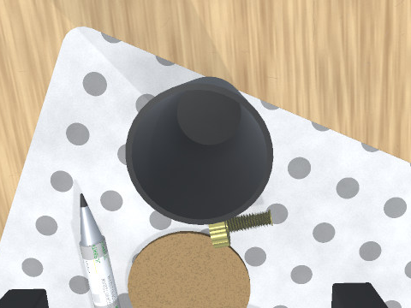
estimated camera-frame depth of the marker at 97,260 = 34.1 cm
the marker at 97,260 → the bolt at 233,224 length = 10.1 cm
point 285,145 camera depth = 32.8 cm
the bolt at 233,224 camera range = 32.6 cm
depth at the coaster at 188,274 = 35.6 cm
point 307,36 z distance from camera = 30.6 cm
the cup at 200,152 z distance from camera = 31.2 cm
